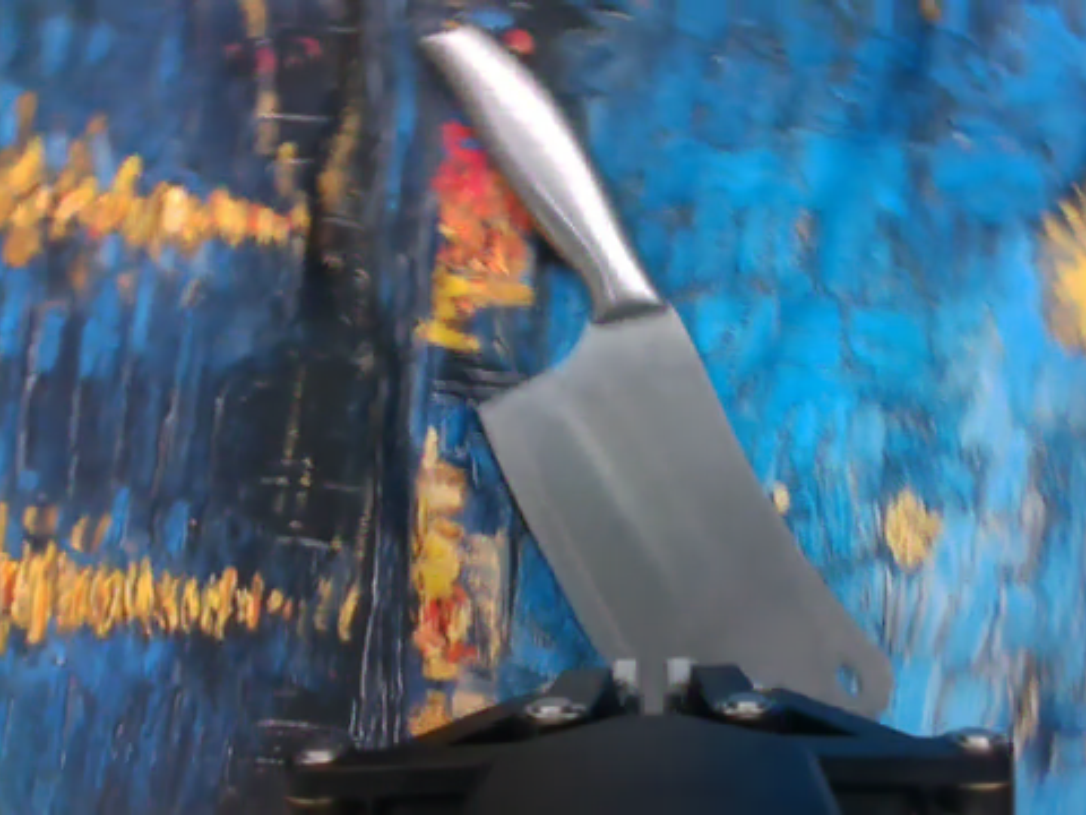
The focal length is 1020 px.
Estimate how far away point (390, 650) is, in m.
0.372
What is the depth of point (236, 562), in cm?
37.4
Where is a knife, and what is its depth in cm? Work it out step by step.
Position in the image: (691, 580)
Edges: (500, 465), (696, 349)
Size in pixels = sqrt((696 - 500)^2 + (465 - 349)^2) = 228 px
Physical size ≈ 8.3 cm
Distance = focal length * physical size / size in pixels = 1020 * 8.3 / 228 = 37.1 cm
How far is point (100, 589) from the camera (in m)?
0.376
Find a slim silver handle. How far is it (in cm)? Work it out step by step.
Position in the image: (523, 134)
Edges: (515, 189), (583, 147)
Size in pixels = sqrt((583 - 515)^2 + (189 - 147)^2) = 80 px
Physical size ≈ 2.8 cm
Distance = focal length * physical size / size in pixels = 1020 * 2.8 / 80 = 35.7 cm
